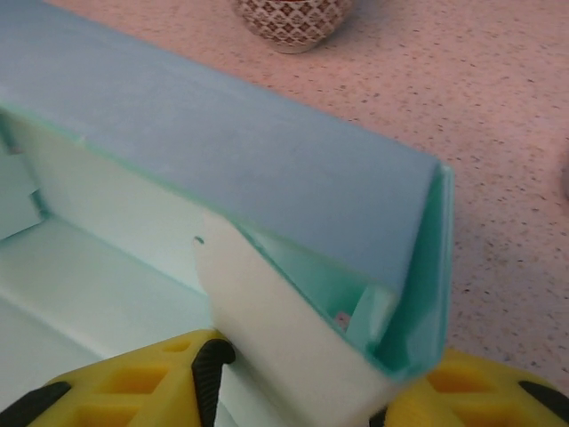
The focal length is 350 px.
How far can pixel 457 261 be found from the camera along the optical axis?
198 mm

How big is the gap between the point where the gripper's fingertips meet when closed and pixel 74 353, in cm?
14.3

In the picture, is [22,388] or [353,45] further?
[353,45]

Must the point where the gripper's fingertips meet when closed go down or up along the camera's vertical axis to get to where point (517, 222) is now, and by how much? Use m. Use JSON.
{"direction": "up", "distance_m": 0.031}

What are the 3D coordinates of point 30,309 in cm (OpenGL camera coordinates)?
(-13.8, -5.0, -18.7)

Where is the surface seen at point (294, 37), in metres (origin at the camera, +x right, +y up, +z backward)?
(0.007, 0.135, -0.260)

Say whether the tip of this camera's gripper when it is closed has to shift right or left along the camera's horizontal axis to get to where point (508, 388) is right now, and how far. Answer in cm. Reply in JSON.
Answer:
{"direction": "right", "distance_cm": 3.7}

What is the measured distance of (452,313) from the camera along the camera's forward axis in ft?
0.603

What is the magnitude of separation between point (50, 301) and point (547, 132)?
333 millimetres

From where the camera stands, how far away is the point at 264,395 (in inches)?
3.63

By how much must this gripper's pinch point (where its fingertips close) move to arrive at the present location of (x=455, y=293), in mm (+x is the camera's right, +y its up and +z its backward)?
(92, -7, -96)

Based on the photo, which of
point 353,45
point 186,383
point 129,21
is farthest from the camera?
point 129,21

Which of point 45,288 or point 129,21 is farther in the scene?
point 129,21

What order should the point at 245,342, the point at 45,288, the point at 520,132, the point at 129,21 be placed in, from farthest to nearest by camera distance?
the point at 129,21 > the point at 520,132 > the point at 45,288 > the point at 245,342

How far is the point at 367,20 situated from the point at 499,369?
0.325m

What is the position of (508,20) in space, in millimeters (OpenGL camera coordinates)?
(197, 174, -305)

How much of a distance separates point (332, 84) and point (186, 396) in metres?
0.258

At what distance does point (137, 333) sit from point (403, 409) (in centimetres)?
15.7

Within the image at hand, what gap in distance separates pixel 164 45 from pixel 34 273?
22.0 centimetres

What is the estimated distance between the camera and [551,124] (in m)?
0.245

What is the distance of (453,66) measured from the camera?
27.9cm

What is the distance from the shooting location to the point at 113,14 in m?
0.338

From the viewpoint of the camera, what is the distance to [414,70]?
27.8cm

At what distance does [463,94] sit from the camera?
0.263 m

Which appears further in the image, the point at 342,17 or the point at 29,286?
the point at 342,17

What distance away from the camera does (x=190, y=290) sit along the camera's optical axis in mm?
193

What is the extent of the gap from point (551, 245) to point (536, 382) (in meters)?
0.176
